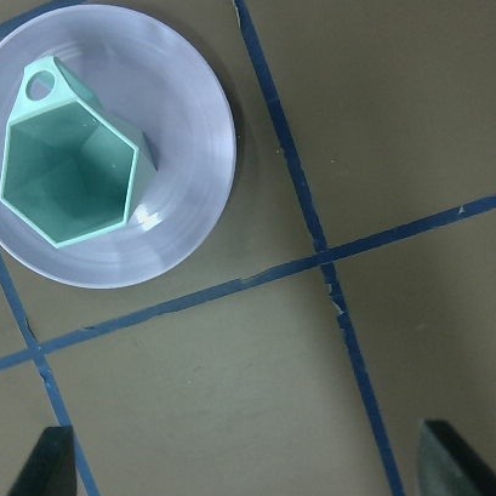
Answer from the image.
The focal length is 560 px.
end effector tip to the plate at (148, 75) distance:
31.1 cm.
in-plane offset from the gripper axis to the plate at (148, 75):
5.1 cm to the left and 14.5 cm up.
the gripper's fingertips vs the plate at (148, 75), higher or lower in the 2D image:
Lower.
